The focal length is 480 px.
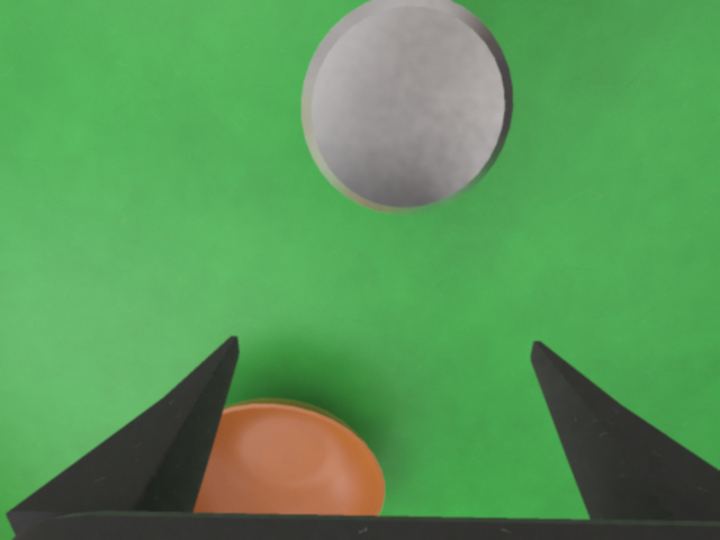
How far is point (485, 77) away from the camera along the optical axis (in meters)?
0.159

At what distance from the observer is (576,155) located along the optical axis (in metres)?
0.278

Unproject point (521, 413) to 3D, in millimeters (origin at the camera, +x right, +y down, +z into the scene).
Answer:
(120, 107, 359)

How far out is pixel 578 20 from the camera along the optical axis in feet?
0.816

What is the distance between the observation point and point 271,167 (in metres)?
0.285

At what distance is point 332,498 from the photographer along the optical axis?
38.3cm

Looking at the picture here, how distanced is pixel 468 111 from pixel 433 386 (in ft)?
0.764

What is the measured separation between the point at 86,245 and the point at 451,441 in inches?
11.61

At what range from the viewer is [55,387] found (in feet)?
1.179

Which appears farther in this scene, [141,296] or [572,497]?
[572,497]

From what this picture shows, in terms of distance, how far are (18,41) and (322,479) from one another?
0.354 m

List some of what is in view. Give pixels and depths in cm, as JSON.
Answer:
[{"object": "bowl", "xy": [289, 464], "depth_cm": 38.1}, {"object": "can", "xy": [407, 104], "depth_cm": 16.4}]

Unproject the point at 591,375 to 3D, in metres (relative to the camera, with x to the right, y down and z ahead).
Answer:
(0.165, 0.075, 0.343)

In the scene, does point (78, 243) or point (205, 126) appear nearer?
point (205, 126)

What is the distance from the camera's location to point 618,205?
11.41 inches

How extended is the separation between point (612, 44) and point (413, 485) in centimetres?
33.8

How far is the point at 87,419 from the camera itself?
37.2 centimetres

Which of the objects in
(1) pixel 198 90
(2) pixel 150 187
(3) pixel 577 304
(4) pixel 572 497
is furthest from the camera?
(4) pixel 572 497
